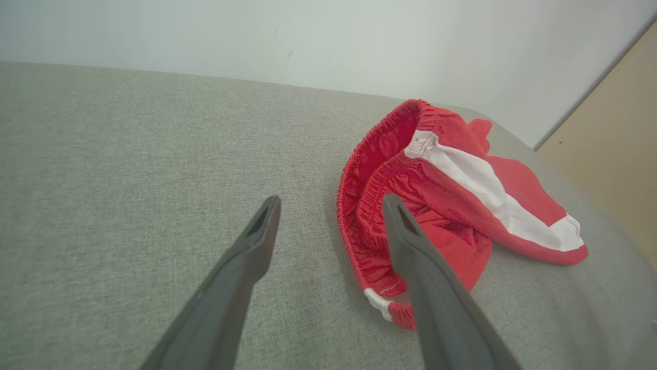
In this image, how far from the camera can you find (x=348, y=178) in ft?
0.638

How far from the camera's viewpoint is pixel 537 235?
24.0 centimetres

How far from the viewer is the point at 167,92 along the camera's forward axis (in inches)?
10.45

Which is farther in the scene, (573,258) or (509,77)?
(509,77)

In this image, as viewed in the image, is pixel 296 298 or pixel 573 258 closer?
pixel 296 298

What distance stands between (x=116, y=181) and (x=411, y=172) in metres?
0.217

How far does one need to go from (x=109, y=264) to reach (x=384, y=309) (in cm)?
15.9

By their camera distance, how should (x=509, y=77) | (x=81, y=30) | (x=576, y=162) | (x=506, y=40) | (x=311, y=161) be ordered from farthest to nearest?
(x=576, y=162) > (x=509, y=77) > (x=506, y=40) > (x=81, y=30) > (x=311, y=161)

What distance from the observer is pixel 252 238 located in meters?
0.083

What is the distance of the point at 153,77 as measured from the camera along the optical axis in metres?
0.283

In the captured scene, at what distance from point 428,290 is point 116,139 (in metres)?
0.248

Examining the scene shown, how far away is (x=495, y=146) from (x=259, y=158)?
41.3 centimetres

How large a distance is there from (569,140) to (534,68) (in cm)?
52.0

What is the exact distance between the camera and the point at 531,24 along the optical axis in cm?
65.5

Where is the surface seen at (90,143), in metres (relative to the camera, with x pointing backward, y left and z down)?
(-0.186, 0.187, -0.042)

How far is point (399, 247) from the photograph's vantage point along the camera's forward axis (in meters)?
0.085

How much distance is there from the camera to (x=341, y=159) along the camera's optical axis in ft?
0.858

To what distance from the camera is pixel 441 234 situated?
188 millimetres

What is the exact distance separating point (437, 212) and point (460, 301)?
15.2 cm

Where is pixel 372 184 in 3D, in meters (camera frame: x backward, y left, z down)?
(-0.200, -0.035, -0.010)

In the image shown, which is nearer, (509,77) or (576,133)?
(509,77)

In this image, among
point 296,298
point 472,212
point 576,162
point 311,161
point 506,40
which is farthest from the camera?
point 576,162

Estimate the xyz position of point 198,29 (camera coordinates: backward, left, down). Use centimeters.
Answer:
(-42.5, 23.0, -29.6)
